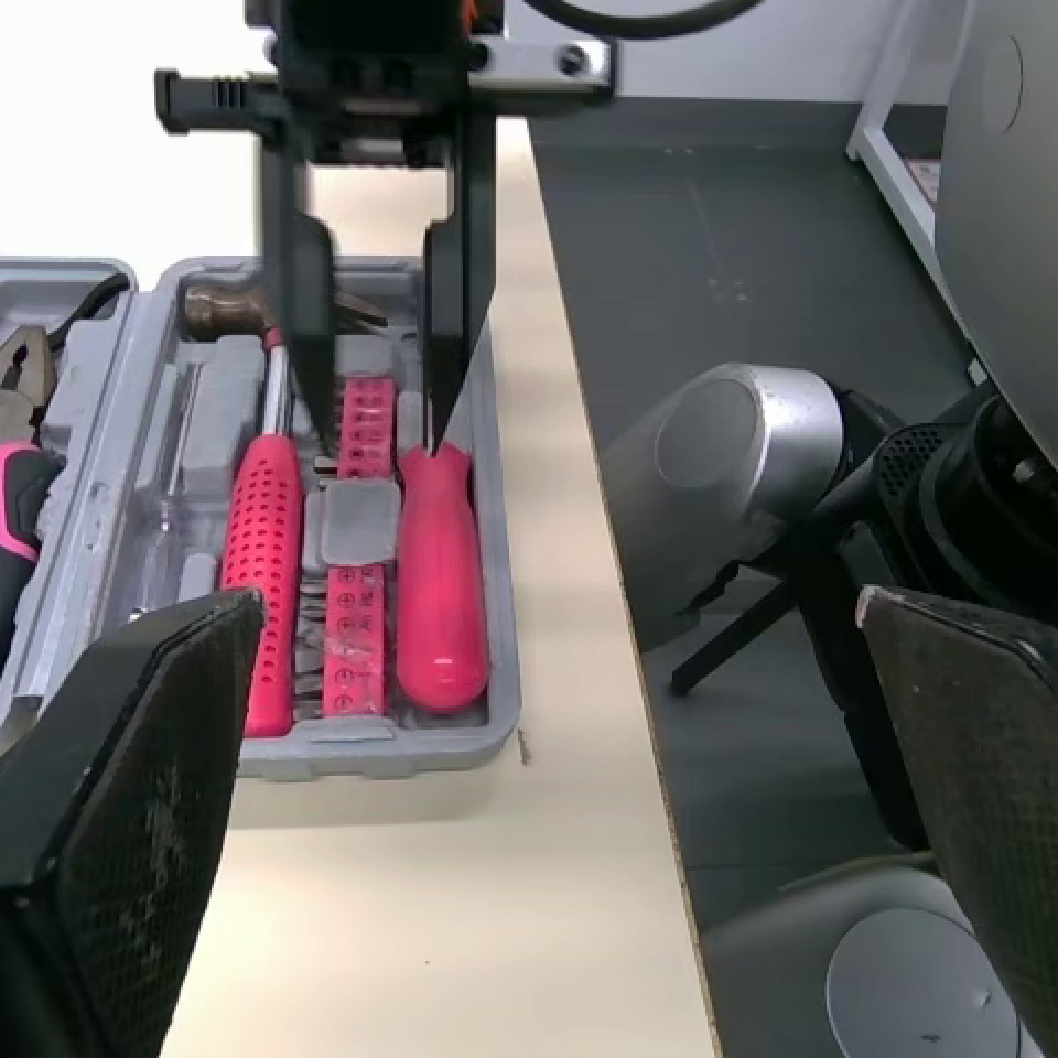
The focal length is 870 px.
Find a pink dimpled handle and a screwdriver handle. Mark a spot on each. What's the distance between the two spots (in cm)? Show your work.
Pink dimpled handle: at (258, 556), depth ≈ 24.2 cm
Screwdriver handle: at (439, 666), depth ≈ 22.1 cm
Gap in the image plane ≈ 5.8 cm
Depth gap = 24.2 - 22.1 = 2.1 cm
Straight-line distance = √(gap in the image plane² + depth gap²) = √(5.8² + 2.1²) = 6.2 cm
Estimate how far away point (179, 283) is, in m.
0.311
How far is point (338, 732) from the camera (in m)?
0.214
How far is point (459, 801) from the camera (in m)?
0.217
